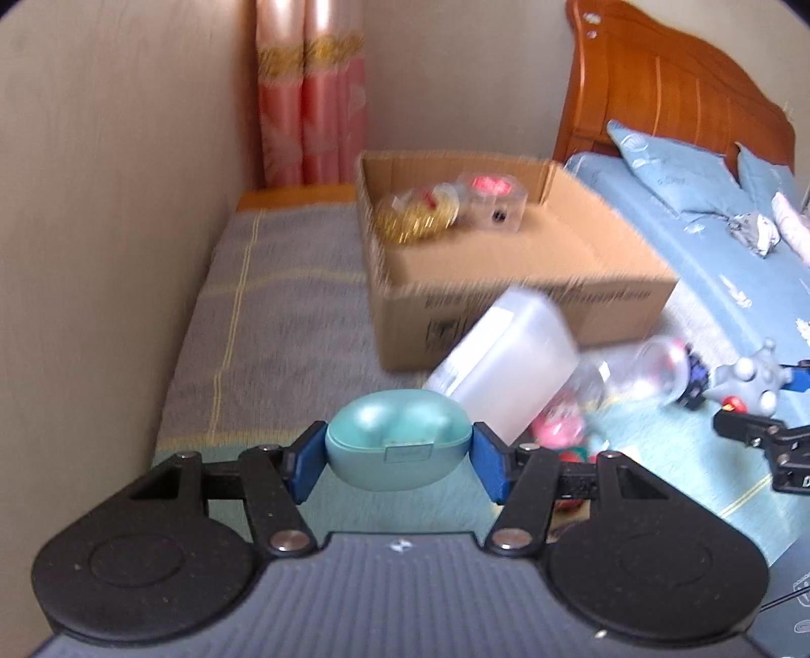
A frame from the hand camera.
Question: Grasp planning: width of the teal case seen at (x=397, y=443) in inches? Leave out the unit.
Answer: 2.0

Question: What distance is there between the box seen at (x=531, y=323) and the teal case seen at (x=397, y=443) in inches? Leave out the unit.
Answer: 4.2

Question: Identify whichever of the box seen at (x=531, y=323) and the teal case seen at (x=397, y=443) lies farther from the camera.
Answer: box

